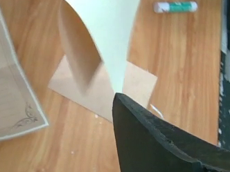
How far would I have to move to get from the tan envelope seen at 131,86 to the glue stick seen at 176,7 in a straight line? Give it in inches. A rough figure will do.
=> About 7 in
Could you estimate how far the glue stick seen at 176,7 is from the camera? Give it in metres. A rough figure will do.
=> About 0.59 m
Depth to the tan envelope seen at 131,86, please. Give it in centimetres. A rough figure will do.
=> About 53 cm
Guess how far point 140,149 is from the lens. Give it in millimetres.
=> About 109 mm
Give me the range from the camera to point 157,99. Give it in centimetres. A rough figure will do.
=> About 54 cm
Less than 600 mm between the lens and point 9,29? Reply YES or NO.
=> YES
